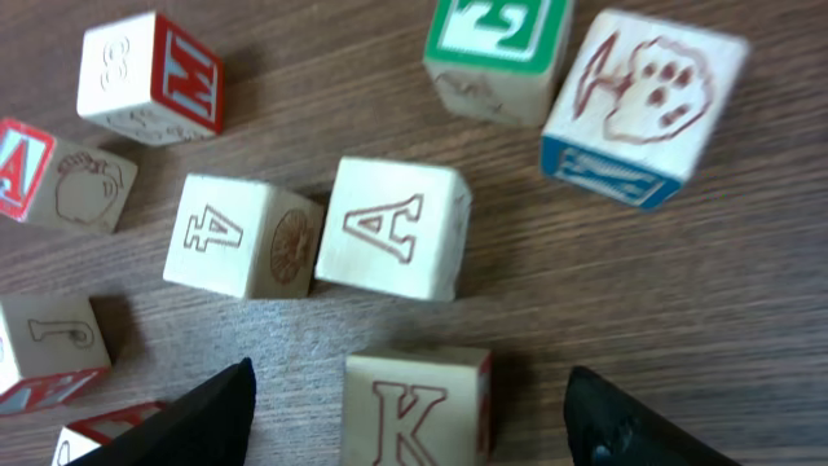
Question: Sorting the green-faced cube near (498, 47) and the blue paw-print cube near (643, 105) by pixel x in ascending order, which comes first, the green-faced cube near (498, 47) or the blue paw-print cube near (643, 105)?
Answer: the green-faced cube

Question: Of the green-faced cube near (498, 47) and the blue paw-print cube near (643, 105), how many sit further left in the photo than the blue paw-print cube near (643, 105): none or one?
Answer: one

